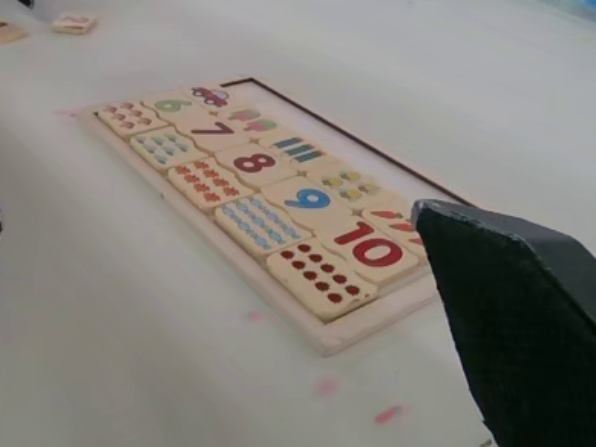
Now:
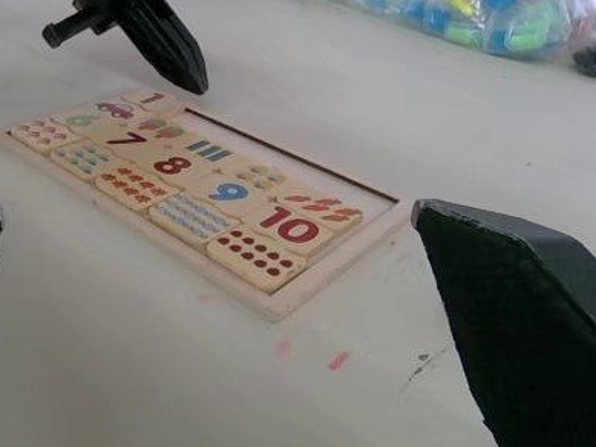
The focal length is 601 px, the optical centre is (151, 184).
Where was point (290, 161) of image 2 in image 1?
[391, 169]
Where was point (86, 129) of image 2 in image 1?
[173, 115]
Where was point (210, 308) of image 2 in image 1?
[254, 329]
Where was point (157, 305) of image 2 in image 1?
[197, 317]
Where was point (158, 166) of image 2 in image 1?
[238, 162]
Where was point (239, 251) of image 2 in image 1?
[302, 269]
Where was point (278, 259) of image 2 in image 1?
[344, 283]
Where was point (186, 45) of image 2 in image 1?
moved
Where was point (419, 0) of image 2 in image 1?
out of view
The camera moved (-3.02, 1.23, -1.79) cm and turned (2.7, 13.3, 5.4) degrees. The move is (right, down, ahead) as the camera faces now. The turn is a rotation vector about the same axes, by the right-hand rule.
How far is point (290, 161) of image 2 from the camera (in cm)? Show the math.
Match in image 1: (391, 169)
Lens distortion: small
Without the rotation = (391, 169) rotated by (-2.7, -13.3, -5.4) degrees = (240, 183)
Parallax in x = 240 - 290 = -50 px
Pixels from centre = 240 - 151 = 89 px
Depth = (focal length · move right - pixels from centre · move ahead) / parallax = (601 · (-3.02) - 89 · (-1.79)) / (-50) = (-1815.02 - (-159.31)) / (-50) = -1655.71 / (-50) = 33.1 cm
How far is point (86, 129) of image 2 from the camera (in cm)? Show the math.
Match in image 1: (173, 115)
Lens distortion: small
Without the rotation = (173, 115) rotated by (-2.7, -13.3, -5.4) degrees = (27, 147)
Parallax in x = 27 - 86 = -59 px
Pixels from centre = 27 - 151 = -124 px
Depth = (focal length · move right - pixels from centre · move ahead) / parallax = (601 · (-3.02) - (-124) · (-1.79)) / (-59) = (-1815.02 - 221.96) / (-59) = -2036.98 / (-59) = 34.5 cm
